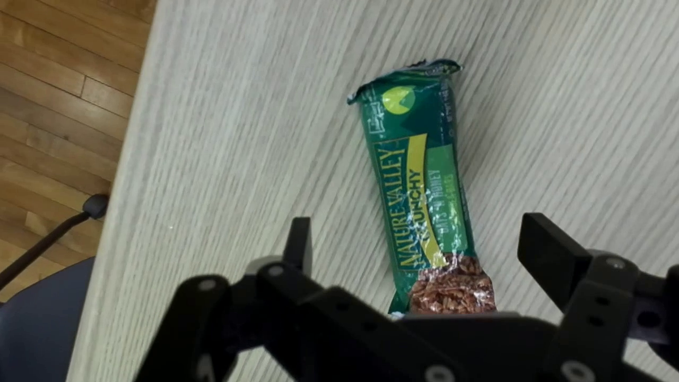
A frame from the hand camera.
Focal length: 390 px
the point at (256, 27) depth estimate ... 19.1 centimetres
the point at (108, 188) distance to camera ... 101.0 centimetres
camera depth of the point at (606, 244) ... 20.5 centimetres
estimated depth of the point at (499, 141) ... 19.6 centimetres
straight-line distance the point at (151, 255) to the point at (499, 141) ... 20.5 centimetres
the point at (575, 252) z-depth ... 12.2 centimetres
